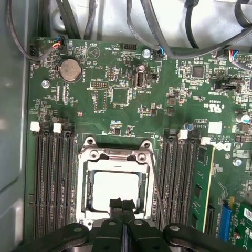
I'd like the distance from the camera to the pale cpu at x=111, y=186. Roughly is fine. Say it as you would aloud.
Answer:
twenty centimetres
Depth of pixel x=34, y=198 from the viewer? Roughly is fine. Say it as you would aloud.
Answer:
twenty centimetres
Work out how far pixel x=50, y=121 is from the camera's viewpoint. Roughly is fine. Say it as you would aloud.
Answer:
twenty centimetres
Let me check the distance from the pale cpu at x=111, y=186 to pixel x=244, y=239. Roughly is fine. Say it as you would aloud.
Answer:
thirteen centimetres
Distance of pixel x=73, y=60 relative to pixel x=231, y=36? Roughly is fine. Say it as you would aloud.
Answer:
seventeen centimetres
